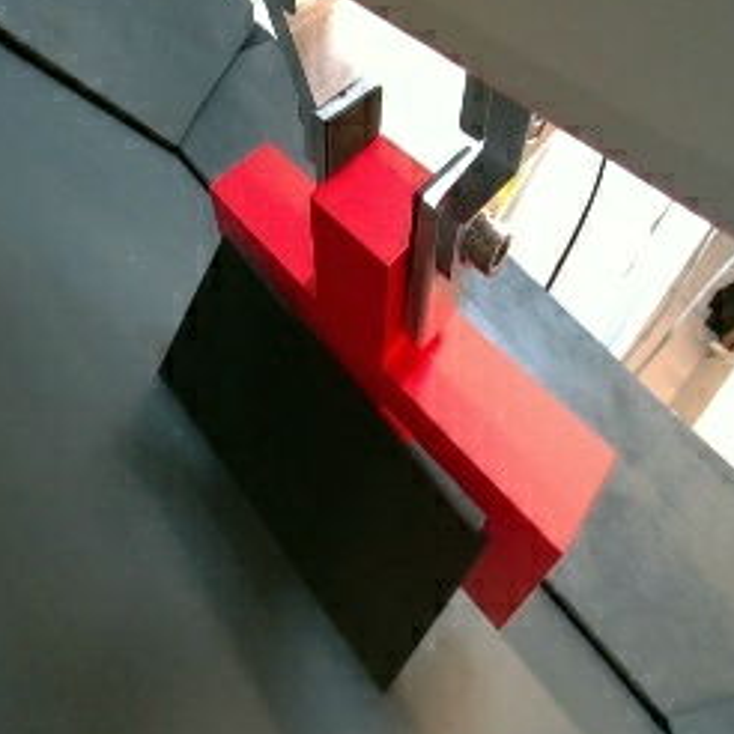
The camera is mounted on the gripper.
<question>In this picture, how far from the camera is the point at (472,275) in m? Tell me briefly.</question>
<answer>From where the picture was taken, the point at (472,275) is about 0.459 metres away.</answer>
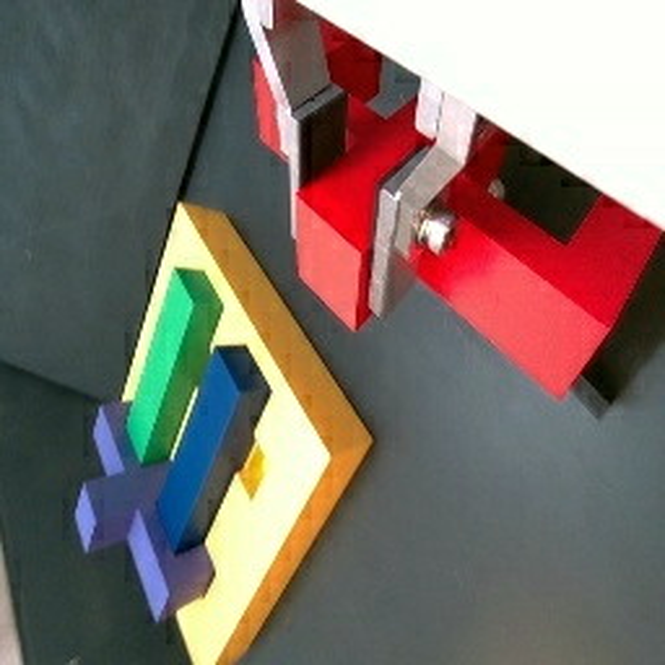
<question>In this picture, how far from the camera is the point at (170,357) in m? Tell me briefly.</question>
<answer>From where the picture was taken, the point at (170,357) is about 0.329 metres away.</answer>
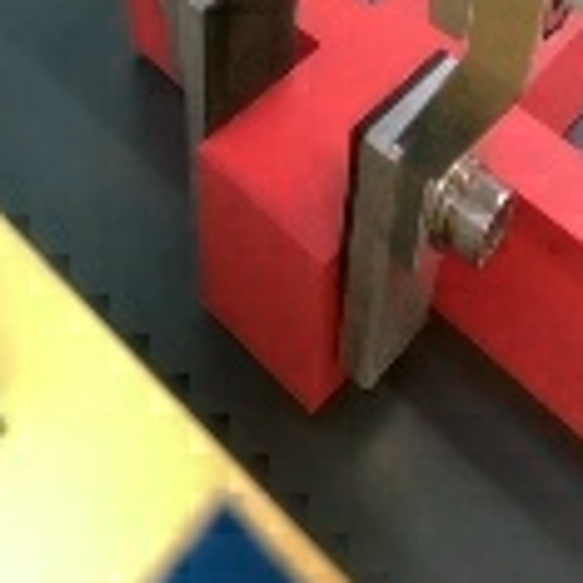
<question>In this picture, how far from the camera is the point at (37,67) in m? Tell me briefly.</question>
<answer>From where the picture was taken, the point at (37,67) is about 0.201 metres away.</answer>
